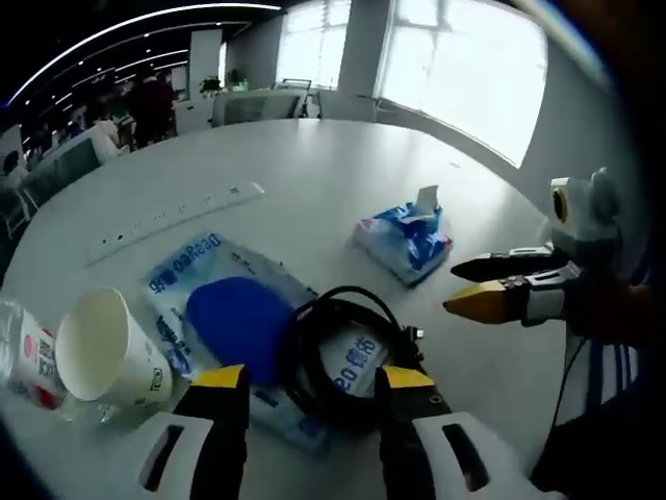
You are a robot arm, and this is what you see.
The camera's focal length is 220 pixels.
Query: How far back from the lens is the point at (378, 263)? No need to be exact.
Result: Roughly 26 cm
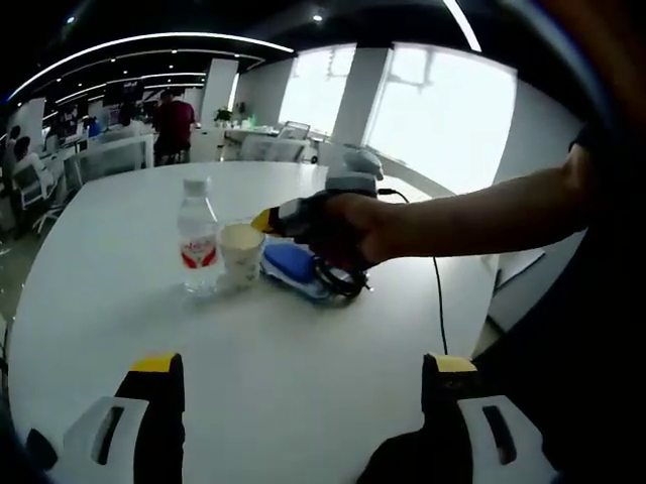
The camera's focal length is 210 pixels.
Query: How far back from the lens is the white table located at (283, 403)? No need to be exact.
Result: Roughly 22 cm
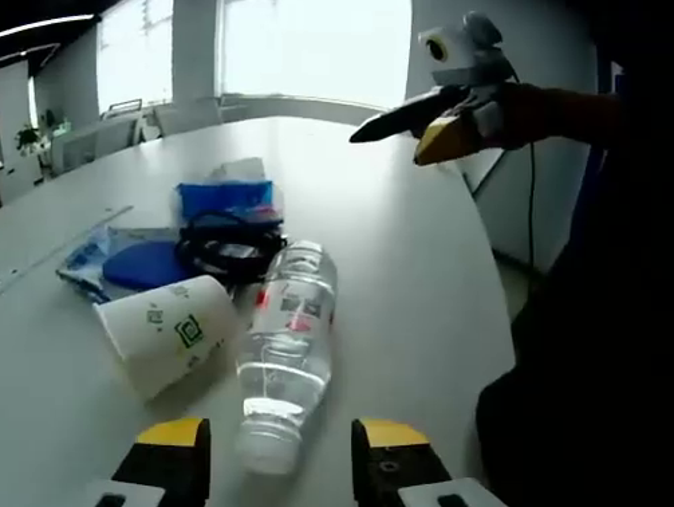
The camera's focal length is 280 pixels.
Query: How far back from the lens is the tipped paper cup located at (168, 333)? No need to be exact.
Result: Roughly 15 cm
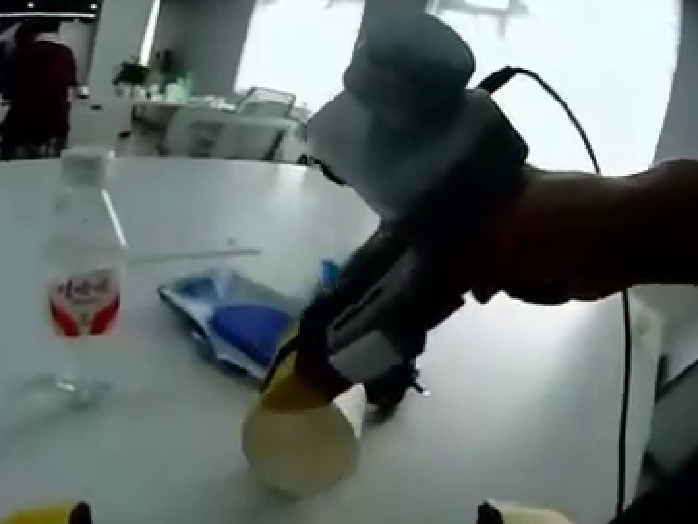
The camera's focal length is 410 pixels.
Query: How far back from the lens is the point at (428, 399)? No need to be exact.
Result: Roughly 38 cm
